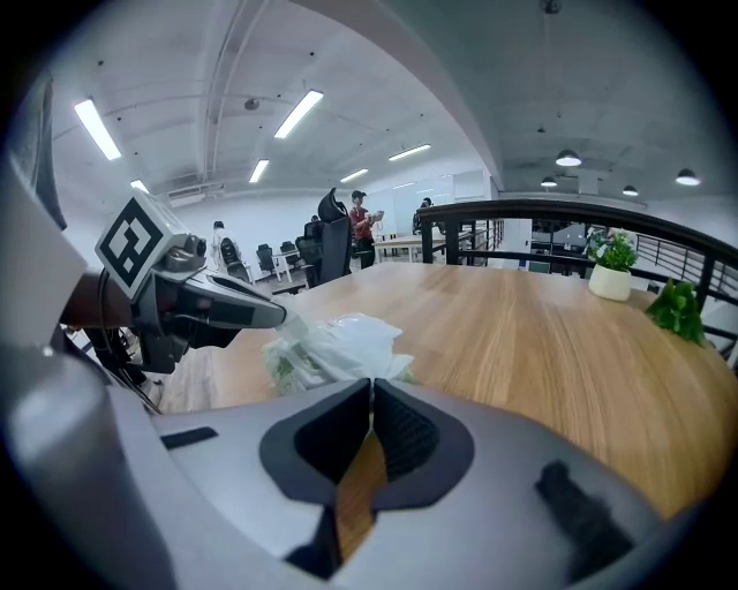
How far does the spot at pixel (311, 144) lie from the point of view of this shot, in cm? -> 368 centimeters
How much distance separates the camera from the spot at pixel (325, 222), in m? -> 1.12 meters
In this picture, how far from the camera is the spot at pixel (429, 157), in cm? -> 413 centimeters
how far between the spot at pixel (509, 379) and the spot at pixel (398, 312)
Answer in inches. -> 9 inches
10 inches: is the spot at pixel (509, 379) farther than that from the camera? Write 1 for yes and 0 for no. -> 0
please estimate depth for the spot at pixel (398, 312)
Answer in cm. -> 37 centimeters
